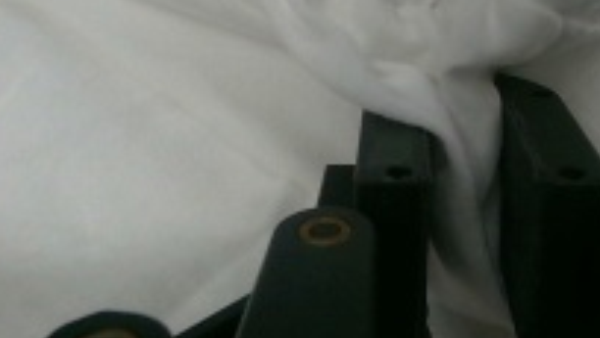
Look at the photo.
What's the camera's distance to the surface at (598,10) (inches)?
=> About 3.5 in from the camera.
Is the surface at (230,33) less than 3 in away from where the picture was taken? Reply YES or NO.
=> NO
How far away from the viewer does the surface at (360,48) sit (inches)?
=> Around 3.8 in.
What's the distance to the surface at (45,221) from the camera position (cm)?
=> I'd say 13.4 cm.
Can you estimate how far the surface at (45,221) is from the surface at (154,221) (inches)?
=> About 0.9 in, straight-line.
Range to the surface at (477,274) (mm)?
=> 89 mm, roughly.
